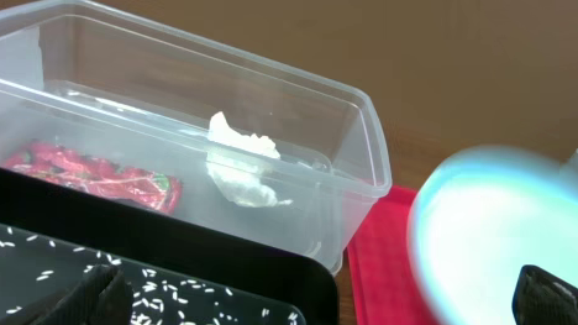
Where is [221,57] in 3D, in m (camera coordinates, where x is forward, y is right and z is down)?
(0.410, -0.067, -0.107)

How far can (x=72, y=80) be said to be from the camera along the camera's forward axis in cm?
42.9

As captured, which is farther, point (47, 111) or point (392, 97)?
point (392, 97)

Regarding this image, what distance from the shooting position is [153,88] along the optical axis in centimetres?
43.2

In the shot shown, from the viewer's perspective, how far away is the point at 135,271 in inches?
11.35

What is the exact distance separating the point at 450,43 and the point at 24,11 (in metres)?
0.505

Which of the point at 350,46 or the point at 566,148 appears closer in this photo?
the point at 350,46

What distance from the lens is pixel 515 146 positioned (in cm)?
64.3

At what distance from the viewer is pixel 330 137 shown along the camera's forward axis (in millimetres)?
448

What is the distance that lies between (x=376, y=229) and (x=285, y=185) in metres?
0.169

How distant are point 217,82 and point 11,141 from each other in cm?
18.7

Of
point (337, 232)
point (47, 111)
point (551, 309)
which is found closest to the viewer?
point (551, 309)

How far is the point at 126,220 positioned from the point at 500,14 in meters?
0.540

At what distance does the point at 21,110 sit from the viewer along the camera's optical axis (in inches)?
10.39

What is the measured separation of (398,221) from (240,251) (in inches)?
8.18

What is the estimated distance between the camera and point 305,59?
1.930 feet

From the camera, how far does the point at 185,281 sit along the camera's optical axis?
294mm

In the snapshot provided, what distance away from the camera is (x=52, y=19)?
374 millimetres

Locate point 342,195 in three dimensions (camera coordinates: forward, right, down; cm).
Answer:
(27.2, 3.7, 2.2)

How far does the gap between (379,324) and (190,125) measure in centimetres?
27.8

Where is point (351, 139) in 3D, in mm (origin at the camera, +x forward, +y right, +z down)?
(402, 64, -24)

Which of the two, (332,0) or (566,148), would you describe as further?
(566,148)

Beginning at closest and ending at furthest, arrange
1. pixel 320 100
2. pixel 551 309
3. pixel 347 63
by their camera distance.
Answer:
pixel 551 309 → pixel 320 100 → pixel 347 63
